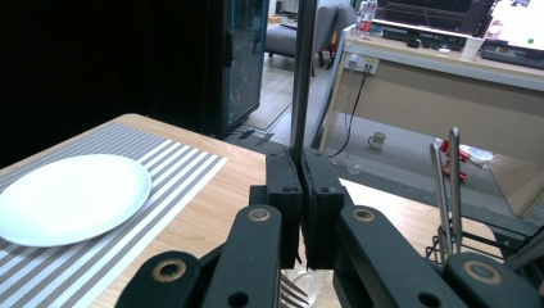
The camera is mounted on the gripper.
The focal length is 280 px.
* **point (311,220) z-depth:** 8 cm.
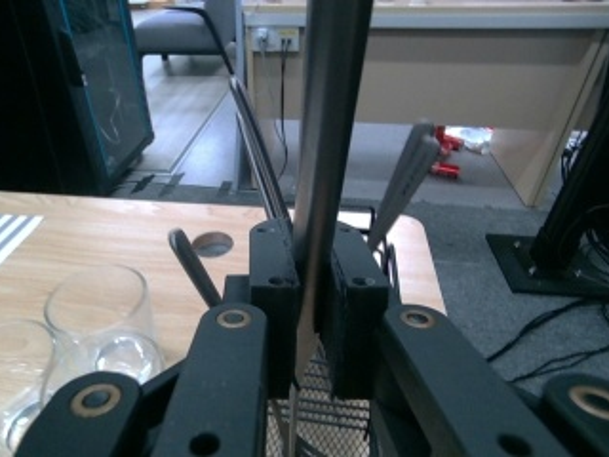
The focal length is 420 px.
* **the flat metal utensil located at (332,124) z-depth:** 7 cm.
